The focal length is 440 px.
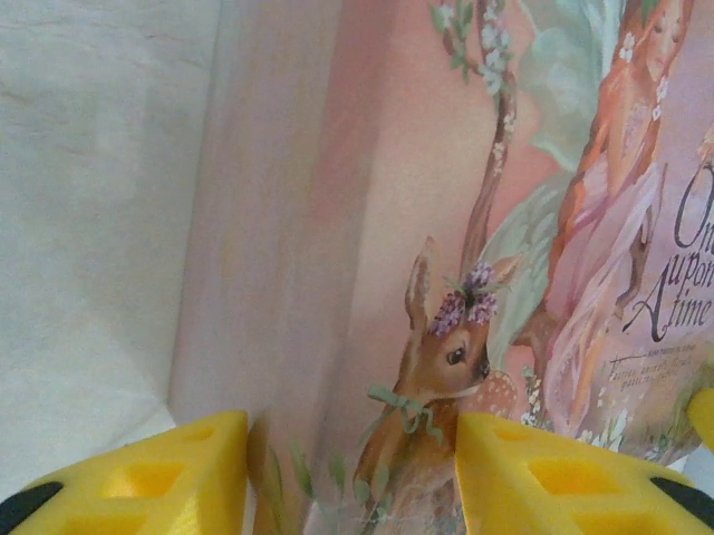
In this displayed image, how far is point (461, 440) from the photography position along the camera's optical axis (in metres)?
0.091

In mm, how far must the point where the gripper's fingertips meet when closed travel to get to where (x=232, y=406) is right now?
28

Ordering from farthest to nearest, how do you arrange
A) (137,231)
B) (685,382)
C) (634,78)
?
(685,382) → (137,231) → (634,78)

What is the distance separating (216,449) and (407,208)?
0.052 metres

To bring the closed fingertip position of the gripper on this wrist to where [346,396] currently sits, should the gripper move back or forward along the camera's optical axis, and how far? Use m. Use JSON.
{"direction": "back", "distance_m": 0.020}

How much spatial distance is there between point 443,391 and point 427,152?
1.81 inches

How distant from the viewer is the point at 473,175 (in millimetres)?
78

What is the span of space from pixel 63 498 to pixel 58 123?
0.090 m

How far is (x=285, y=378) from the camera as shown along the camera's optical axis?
3.04 inches

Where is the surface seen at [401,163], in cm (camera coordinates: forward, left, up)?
(6.9, -0.8, 1.7)

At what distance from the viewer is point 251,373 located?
8.9 centimetres

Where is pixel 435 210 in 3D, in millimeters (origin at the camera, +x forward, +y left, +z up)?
(75, -15, 10)

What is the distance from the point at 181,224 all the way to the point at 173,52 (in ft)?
0.157

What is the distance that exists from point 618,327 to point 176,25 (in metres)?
0.156

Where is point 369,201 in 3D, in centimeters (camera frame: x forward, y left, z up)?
(6.8, -0.3, 1.0)

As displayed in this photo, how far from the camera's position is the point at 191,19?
120 mm

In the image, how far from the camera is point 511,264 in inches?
3.56

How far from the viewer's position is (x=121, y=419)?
0.450 feet

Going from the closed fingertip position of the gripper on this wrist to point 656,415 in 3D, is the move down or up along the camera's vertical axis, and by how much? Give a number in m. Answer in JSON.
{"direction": "down", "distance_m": 0.023}

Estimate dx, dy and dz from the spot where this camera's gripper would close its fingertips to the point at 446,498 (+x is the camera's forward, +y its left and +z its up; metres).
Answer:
(0.003, -0.020, -0.015)

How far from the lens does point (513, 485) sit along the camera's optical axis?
0.064 metres

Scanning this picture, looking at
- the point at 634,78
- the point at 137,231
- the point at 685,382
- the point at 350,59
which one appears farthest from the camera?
the point at 685,382

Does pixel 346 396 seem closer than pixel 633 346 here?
Yes

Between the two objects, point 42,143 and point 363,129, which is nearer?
point 363,129

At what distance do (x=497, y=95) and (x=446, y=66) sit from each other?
13mm

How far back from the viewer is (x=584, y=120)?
0.312 ft

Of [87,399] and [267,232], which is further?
[87,399]
